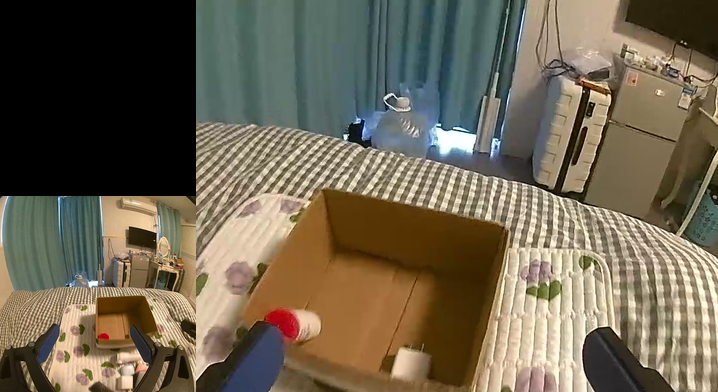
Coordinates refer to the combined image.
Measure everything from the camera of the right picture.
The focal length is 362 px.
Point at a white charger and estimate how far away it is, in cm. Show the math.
Position in the image: (410, 363)
Opposite edges: (393, 362), (430, 370)
Apparent span = √((430 - 393)² + (370 - 362)²) = 38 px
Real span ≈ 3.9 cm
Distance from the camera = focal length · real span / apparent span = 362 · 3.9 / 38 = 37.2 cm
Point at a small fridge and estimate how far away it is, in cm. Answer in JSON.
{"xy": [640, 139], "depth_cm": 157.1}
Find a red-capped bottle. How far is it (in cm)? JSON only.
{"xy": [295, 324], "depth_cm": 32.8}
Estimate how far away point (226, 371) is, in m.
0.07
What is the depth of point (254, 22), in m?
1.10
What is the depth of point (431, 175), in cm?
61.6
